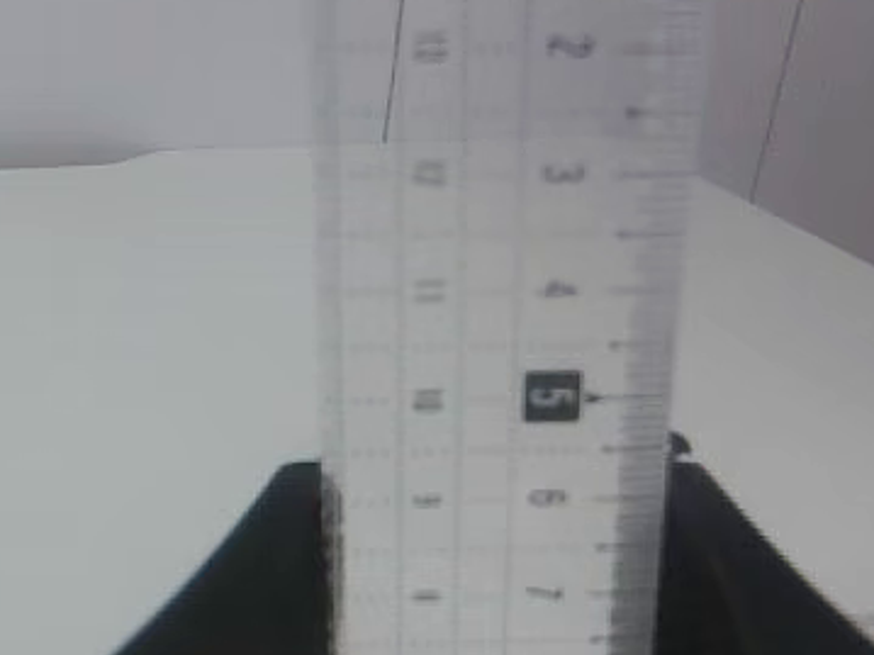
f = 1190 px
Query: To get my fingers lined up with the ruler, which way and how far do I move sideways?
Result: Right 0.1 cm
Query: Report the depth value at the ruler.
Result: Approx. 10.3 cm
